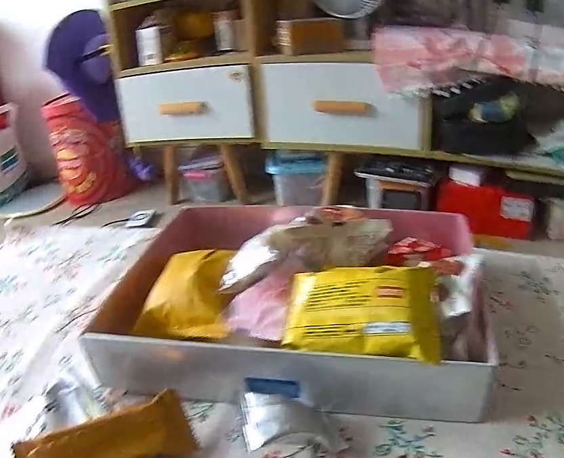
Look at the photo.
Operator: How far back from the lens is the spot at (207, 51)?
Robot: Roughly 1288 millimeters.
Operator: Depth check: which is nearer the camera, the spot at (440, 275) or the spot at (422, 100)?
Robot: The spot at (440, 275).
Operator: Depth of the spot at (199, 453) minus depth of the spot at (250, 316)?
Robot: Roughly -56 millimeters.
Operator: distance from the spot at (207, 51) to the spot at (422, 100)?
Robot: Roughly 579 millimeters.
